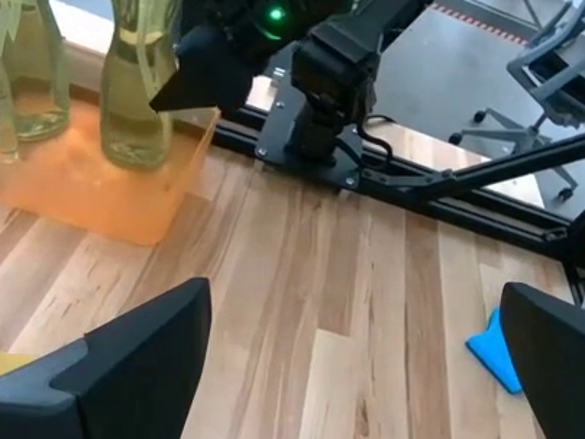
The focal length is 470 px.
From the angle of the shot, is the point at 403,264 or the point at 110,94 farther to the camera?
the point at 403,264

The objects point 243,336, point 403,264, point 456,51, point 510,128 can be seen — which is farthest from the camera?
point 456,51

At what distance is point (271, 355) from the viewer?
0.400 meters

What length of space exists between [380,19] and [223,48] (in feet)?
0.622

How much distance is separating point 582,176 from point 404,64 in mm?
1188

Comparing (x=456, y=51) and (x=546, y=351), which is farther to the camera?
(x=456, y=51)

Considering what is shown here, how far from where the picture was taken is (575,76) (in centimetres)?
190.2

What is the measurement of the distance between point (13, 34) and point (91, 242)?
0.177 metres

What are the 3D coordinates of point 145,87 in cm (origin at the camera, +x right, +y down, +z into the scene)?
(-13.1, -11.8, 42.8)

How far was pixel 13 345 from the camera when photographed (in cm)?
35.1

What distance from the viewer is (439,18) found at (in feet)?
11.431

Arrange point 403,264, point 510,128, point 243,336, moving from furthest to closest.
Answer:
1. point 510,128
2. point 403,264
3. point 243,336

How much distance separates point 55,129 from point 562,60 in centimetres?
212.0

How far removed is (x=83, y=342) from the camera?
7.5 centimetres

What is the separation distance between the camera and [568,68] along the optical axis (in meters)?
1.911

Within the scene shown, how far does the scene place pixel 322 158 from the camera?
0.558 metres

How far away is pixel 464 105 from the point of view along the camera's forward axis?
2.599 m

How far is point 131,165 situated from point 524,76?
209.3 cm

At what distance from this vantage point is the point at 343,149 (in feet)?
1.865

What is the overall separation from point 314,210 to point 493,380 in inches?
10.02

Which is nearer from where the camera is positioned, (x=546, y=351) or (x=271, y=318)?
(x=546, y=351)

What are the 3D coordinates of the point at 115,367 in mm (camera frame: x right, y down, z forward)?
(-25, 21, 67)

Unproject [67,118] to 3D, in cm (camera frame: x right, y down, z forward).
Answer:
(-22.3, -10.1, 48.1)
